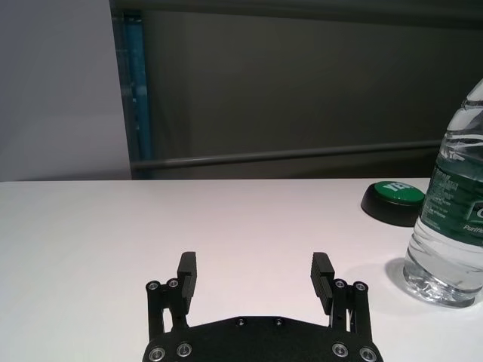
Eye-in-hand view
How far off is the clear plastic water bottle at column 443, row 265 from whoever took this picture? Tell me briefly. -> Approximately 25.5 cm.
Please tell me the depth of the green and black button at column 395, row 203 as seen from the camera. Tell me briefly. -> It's roughly 39.3 cm from the lens.
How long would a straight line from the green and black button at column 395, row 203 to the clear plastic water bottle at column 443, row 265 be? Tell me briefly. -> Best guess: 14.9 cm.
